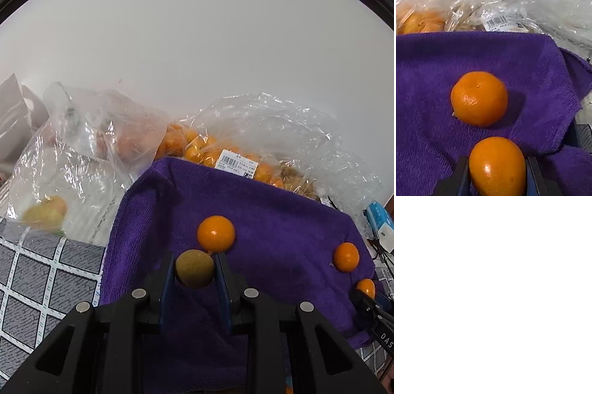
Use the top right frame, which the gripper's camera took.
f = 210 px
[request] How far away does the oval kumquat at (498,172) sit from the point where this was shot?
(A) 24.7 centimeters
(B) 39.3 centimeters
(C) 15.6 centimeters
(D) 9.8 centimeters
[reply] D
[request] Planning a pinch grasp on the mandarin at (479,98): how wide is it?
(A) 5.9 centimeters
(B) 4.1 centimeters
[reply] B
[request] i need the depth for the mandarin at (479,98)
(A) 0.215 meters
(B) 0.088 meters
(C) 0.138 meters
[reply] C
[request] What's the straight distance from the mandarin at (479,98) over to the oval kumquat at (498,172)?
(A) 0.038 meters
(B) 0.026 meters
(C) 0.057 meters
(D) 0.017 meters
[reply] C
